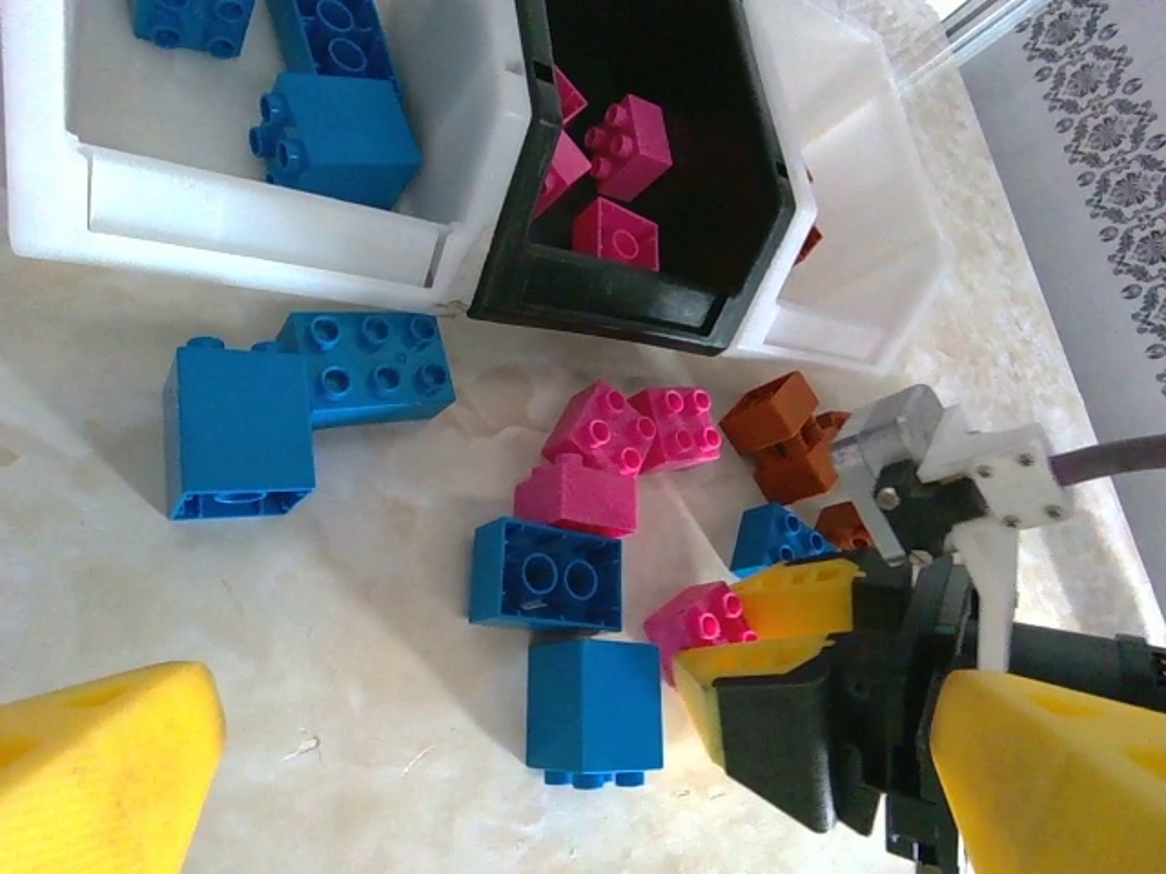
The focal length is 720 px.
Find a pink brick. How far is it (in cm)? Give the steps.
Pixel: (629, 150)
Edges: (617, 104), (639, 192)
Size in pixels = sqrt((639 - 617)**2 + (192 - 104)**2) = 91 px
True size ~ 3.8 cm
Distance from the camera = focal length * true size / size in pixels = 720 * 3.8 / 91 = 30.1 cm
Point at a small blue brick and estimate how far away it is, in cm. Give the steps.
Pixel: (374, 365)
Edges: (361, 311), (371, 422)
Size in pixels = sqrt((371 - 361)**2 + (422 - 311)**2) = 111 px
True size ~ 3.4 cm
Distance from the camera = focal length * true size / size in pixels = 720 * 3.4 / 111 = 22.1 cm
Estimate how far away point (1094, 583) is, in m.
0.51
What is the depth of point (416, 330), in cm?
23.3
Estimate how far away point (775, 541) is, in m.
0.30
